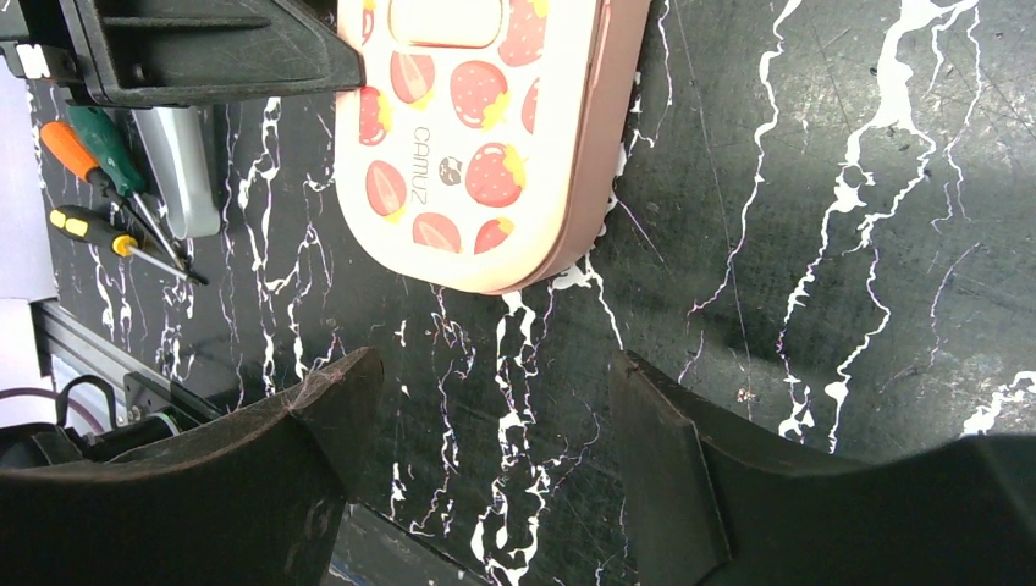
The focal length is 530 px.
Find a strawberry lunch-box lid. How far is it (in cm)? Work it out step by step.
Location: (451, 165)
Endpoints: (462, 289), (468, 35)
Span in pixels = sqrt((468 - 462)^2 + (289 - 35)^2) = 254 px
Real span ≈ 9.0 cm
Distance = focal length * real span / span in pixels = 530 * 9.0 / 254 = 18.8 cm
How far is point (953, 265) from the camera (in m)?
0.17
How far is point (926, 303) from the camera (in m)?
0.17
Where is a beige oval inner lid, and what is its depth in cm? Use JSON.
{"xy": [433, 31], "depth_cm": 17.9}
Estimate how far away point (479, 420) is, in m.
0.29
